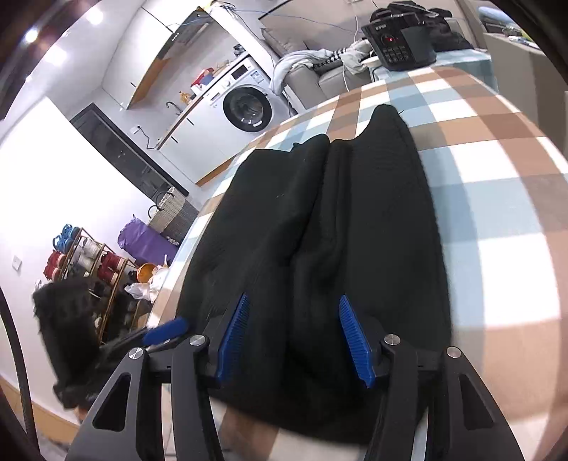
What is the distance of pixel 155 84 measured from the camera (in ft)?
7.252

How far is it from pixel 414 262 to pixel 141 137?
146.28 inches

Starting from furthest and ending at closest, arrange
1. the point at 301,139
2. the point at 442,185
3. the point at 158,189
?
1. the point at 158,189
2. the point at 301,139
3. the point at 442,185

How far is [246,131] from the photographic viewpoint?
2.074 meters

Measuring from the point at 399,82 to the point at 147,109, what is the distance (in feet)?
12.486

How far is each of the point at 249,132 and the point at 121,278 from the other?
6.538 feet

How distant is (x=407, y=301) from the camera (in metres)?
0.119

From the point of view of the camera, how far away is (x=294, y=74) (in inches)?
52.57

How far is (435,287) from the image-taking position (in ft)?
0.372

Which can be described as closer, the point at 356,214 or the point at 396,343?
the point at 396,343

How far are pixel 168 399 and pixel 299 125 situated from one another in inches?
24.25

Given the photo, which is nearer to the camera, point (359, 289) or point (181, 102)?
point (359, 289)

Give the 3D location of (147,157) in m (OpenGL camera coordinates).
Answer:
(-2.197, 1.293, -2.581)

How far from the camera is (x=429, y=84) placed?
276 millimetres

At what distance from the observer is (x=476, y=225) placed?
0.124 meters

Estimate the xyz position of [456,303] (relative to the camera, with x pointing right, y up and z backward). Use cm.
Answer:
(10.9, -4.0, -10.9)

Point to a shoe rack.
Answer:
(85,262)

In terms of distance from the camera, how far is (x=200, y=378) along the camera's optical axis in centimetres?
5.7
